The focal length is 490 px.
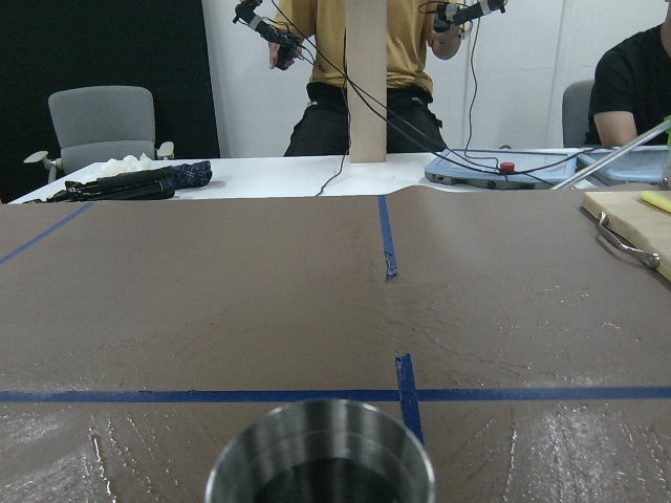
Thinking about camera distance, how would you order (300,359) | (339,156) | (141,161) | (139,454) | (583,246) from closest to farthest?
(139,454) → (300,359) → (583,246) → (141,161) → (339,156)

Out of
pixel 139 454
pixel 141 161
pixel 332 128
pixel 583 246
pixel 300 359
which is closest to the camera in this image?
pixel 139 454

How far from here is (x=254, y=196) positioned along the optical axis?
1.031 meters

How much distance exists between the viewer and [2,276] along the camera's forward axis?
1.555 feet

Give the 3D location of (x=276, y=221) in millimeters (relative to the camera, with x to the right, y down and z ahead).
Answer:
(-72, -39, 583)

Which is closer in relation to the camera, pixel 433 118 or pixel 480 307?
pixel 480 307

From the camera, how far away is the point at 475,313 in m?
0.376

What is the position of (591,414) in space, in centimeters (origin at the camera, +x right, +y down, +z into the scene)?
(14.4, 9.0, 27.4)

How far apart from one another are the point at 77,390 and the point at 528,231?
1.453 ft

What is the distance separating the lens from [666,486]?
22.9 cm

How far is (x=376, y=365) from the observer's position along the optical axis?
0.323 metres

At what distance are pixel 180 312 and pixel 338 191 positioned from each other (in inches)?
26.72

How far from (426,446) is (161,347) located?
20.1cm

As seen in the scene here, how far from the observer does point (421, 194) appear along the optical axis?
0.646 meters

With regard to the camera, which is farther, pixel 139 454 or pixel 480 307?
pixel 480 307

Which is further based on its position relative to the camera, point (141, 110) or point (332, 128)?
point (141, 110)

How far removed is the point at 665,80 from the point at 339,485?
5.407ft

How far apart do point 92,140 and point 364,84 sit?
5.270 feet

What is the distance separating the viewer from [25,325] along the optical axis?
0.388 m

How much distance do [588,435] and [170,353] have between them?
0.268m

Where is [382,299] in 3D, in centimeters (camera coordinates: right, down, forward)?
(3.8, 3.7, 40.3)

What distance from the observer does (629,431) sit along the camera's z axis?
26.1cm

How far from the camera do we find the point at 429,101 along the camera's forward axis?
1.648 m
